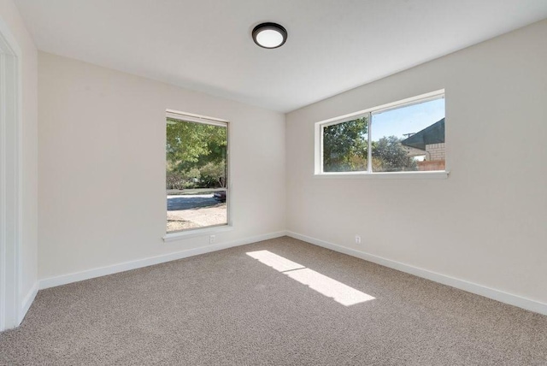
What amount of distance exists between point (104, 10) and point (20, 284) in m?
2.32

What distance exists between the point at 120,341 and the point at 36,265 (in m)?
1.54

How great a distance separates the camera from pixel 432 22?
2021 millimetres

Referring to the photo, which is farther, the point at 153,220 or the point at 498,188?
the point at 153,220

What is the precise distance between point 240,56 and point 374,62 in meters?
1.52

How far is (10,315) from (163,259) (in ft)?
5.04

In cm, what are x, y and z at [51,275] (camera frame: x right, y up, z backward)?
(-236, -98, -252)

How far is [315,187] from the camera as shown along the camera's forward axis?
4.17 meters

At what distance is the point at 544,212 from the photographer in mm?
2021

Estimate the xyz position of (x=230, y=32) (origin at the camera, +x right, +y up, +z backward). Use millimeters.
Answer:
(-393, 1372, -2160)

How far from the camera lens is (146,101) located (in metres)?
3.12

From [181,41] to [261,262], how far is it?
109 inches

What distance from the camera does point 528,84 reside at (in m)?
2.08

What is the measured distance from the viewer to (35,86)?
237cm

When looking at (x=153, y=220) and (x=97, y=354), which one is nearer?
(x=97, y=354)

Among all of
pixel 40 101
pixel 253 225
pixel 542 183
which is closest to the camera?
pixel 542 183

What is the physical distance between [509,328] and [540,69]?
215 cm

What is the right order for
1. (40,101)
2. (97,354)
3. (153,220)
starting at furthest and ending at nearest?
(153,220) → (40,101) → (97,354)

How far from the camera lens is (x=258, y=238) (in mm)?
4344

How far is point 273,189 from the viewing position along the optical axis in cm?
459

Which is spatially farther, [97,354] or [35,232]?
[35,232]

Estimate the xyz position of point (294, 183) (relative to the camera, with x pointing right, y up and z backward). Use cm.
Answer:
(41, -1, -461)

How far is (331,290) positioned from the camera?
247 centimetres
